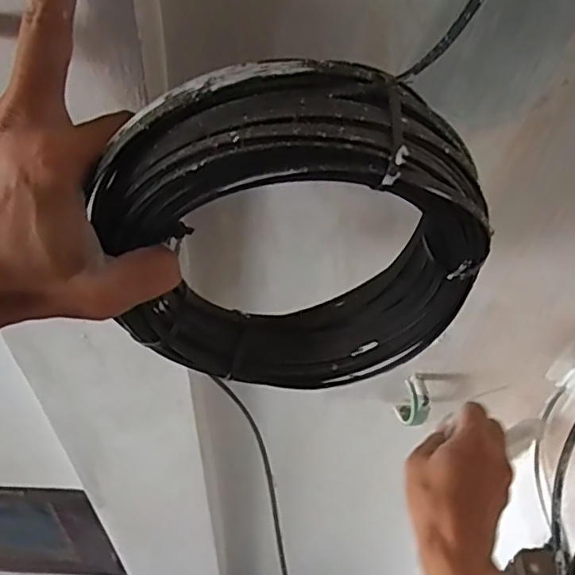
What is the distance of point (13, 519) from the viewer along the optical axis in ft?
3.113

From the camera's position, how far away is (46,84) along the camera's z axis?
24.5cm

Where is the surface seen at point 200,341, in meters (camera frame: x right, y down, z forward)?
(-0.050, 0.031, 0.337)

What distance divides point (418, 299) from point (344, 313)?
2.21 inches

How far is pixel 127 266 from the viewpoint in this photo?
256 mm

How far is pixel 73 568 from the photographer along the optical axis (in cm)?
108.1

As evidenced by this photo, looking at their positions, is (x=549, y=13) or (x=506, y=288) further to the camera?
(x=506, y=288)

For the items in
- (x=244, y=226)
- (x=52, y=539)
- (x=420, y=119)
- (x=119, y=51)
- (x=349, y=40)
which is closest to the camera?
(x=420, y=119)

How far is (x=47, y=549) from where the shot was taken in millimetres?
1033

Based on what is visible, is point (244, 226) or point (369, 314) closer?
point (369, 314)

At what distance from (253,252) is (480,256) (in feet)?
0.678

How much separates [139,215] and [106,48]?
0.098 metres

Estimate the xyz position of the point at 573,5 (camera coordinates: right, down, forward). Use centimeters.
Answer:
(15.1, -14.8, 31.2)

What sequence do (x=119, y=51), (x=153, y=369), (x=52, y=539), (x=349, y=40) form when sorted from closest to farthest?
(x=119, y=51)
(x=349, y=40)
(x=153, y=369)
(x=52, y=539)

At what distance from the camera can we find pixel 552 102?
35.3cm

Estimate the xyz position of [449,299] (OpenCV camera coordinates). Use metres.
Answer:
(0.088, 0.006, 0.321)

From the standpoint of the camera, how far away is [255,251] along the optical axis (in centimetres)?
46.1

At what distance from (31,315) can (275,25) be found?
198 mm

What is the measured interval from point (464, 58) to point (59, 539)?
3.262 ft

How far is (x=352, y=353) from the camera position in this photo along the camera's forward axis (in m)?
0.356

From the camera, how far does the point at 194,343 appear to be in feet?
1.099

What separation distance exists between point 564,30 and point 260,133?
0.202m

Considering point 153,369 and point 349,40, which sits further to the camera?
point 153,369
